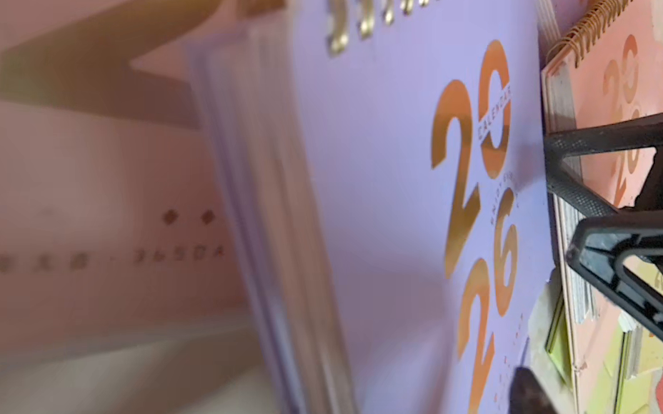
How far away from the viewer does the point at <655, 312> sit? In centimetres, please. Number only. 14
Which one is deeper in the image, the point at <6, 143> or the point at <473, 18>? point at <473, 18>
What is the Euclidean distance between the point at <473, 18> and the point at <165, 57>? In centimetres, please. Number only. 7
Please tell me the depth of the point at <165, 57> as seen from the camera. In centimetres, please. Number only. 8
What's the z-distance of the point at <509, 280> from the camera? In centimetres, please. Number only. 14
Do you think the point at <328, 405> or the point at <491, 165> is closer to the camera? point at <328, 405>
how far is it the point at <509, 280> to the point at <655, 312>
In centimetres, please. Number only. 5
How far is the point at <491, 165> from the point at <328, 405>? In centimetres, please. Number only. 8
